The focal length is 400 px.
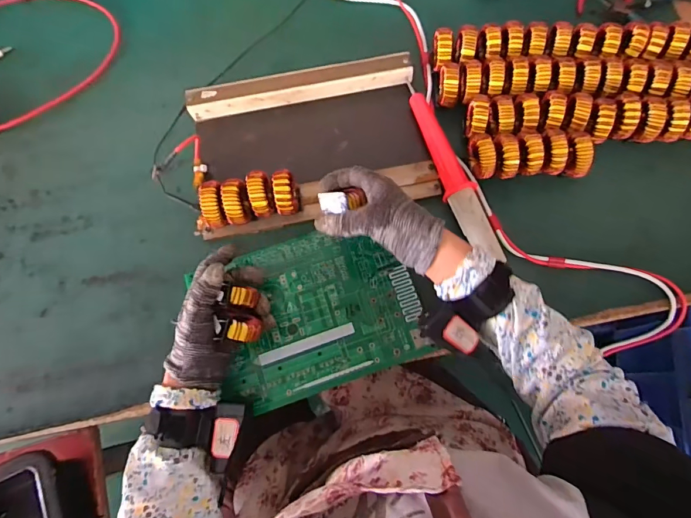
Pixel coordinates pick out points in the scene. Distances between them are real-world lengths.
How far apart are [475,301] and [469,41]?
13.63 inches

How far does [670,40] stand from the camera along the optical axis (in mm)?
480

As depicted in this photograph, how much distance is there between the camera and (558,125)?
1.534 feet

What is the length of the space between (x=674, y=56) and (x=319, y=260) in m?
0.523

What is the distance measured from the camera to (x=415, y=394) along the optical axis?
1.795 feet

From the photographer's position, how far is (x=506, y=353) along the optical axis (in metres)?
0.376

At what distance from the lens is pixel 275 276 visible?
1.592 ft

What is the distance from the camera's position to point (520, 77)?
49.0cm

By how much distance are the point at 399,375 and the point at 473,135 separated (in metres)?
0.333

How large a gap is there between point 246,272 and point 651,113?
0.511 meters

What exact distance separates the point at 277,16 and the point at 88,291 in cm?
44.9

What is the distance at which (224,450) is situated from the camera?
39.6cm

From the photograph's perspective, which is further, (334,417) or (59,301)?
(334,417)

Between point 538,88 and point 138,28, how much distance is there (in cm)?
56.9

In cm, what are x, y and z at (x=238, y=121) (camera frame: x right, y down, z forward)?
(-14.1, -18.4, 54.7)

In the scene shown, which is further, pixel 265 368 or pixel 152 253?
pixel 152 253

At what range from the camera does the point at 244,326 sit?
0.413 m

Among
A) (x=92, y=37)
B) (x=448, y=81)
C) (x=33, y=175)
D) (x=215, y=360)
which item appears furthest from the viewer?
(x=92, y=37)

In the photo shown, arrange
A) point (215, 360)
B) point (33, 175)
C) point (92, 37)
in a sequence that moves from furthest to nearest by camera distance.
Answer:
point (92, 37) → point (33, 175) → point (215, 360)

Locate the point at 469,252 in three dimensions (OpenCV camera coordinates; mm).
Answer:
(115, -6, 363)

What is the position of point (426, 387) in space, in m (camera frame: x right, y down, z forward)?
(0.115, 0.179, 0.552)

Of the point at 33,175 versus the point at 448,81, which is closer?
the point at 448,81

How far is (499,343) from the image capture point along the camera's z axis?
1.235ft
